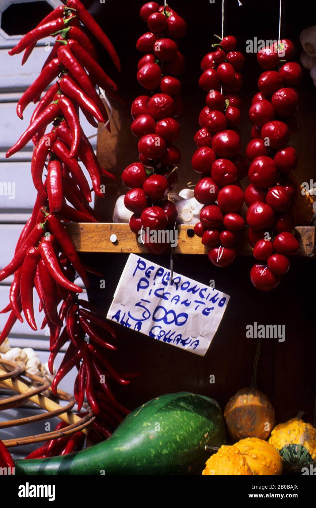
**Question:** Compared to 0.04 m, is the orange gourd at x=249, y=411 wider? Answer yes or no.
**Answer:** yes

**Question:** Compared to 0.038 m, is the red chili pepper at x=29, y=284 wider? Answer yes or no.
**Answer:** no

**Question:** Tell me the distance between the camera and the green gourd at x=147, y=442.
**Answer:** around 0.731 m

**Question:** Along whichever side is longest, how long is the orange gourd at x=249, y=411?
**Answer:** around 0.131 m

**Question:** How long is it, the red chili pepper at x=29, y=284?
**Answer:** around 0.100 m

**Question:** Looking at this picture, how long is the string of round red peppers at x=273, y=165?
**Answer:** around 0.287 m

